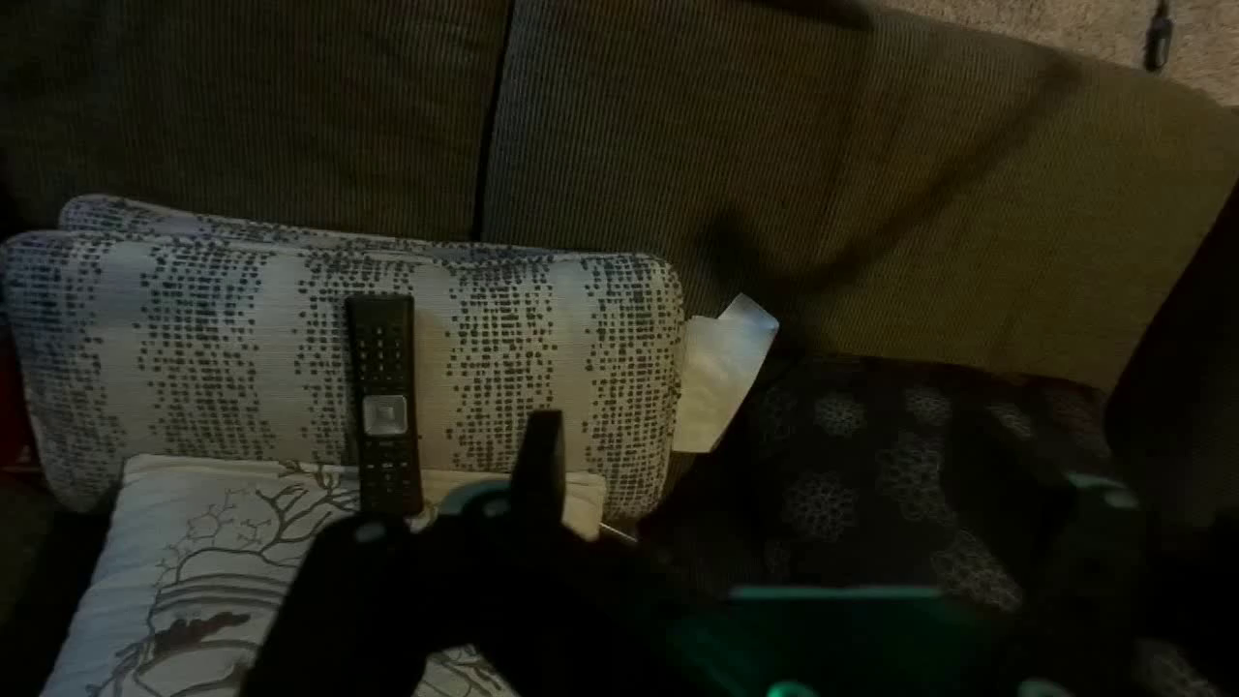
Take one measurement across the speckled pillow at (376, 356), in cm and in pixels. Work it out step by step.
Actual size ≈ 55.3 cm
Endpoints: (18, 352), (680, 361)
Size in the image = sqrt((680 - 18)^2 + (361 - 352)^2) = 662 px
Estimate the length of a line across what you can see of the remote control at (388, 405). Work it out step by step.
Actual size ≈ 4.5 cm
Endpoints: (356, 407), (414, 404)
Size in the image = sqrt((414 - 356)^2 + (407 - 404)^2) = 58 px
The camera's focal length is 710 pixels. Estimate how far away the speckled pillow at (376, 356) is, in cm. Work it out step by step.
Depth = focal length * actual size / size in the image = 710 * 55.3 / 662 = 59.3 cm
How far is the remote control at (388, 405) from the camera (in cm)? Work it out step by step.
Depth = focal length * actual size / size in the image = 710 * 4.5 / 58 = 55.1 cm
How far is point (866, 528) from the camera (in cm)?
70.3
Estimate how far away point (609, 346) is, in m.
0.618
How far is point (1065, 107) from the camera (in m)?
0.750
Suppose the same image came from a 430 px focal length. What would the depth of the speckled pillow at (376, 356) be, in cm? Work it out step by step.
Depth = focal length * actual size / size in the image = 430 * 55.3 / 662 = 35.9 cm
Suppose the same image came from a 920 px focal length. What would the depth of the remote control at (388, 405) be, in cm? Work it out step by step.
Depth = focal length * actual size / size in the image = 920 * 4.5 / 58 = 71.4 cm
